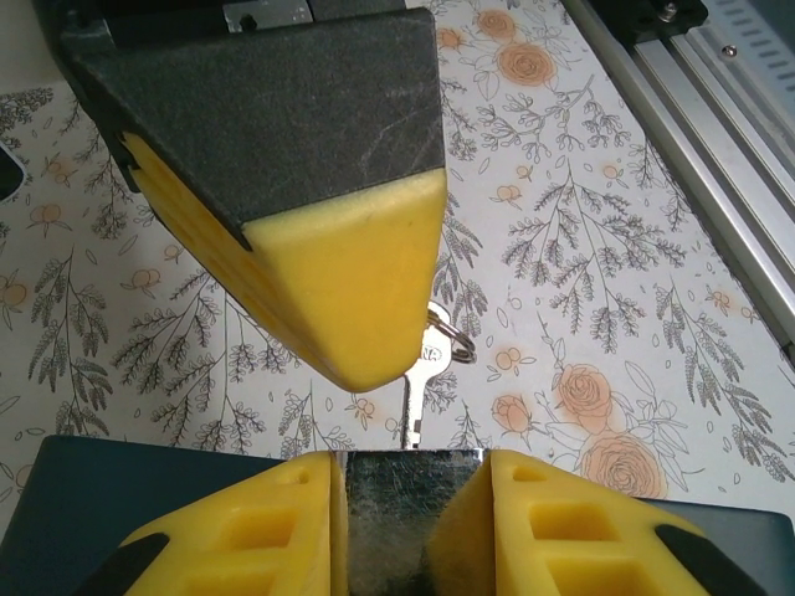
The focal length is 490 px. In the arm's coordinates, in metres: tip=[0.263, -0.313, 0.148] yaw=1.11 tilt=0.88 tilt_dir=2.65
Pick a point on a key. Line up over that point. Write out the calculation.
Key: at (435, 360)
Spot straight below the gripper: (411, 475)
Gap right in the image ≈ 0.006 m
Gap up in the image ≈ 0.022 m
Image right, in the arm's axes = (cos(yaw), sin(yaw)) = (cos(1.11), sin(1.11)) = (0.445, 0.896)
Image up, in the arm's axes = (-sin(yaw), cos(yaw)) = (-0.896, 0.445)
Move = gap right · image right + gap up · image up = 0.006 · (0.445, 0.896) + 0.022 · (-0.896, 0.445) = (-0.017, 0.015) m
Goal = tip + move = (0.263, -0.313) + (-0.017, 0.015) = (0.246, -0.298) m
Distance to move = √((-0.017)² + 0.015²) = 0.023 m
Lined up before moving (within 0.02 m)? 0.023 ≥ 0.02, so no
